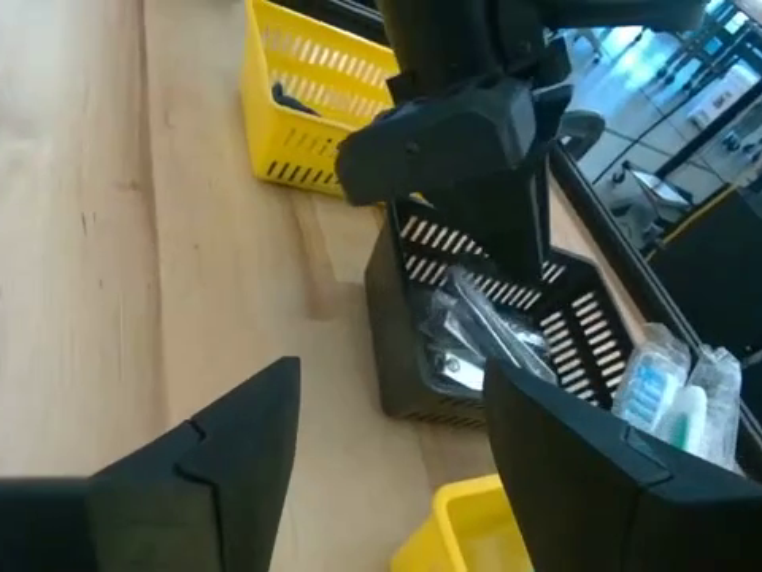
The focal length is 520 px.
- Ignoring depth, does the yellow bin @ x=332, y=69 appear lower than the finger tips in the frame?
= no
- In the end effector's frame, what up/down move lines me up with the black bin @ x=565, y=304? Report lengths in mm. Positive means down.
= +67
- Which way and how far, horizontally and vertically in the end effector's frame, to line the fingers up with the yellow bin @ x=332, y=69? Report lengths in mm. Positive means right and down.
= [-27, -74]
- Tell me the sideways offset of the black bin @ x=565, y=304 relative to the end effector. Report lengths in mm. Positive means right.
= +122
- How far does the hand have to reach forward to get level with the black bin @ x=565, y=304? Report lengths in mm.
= 205
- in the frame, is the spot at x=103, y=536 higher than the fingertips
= no
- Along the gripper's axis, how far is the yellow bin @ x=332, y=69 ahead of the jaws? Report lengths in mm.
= 296
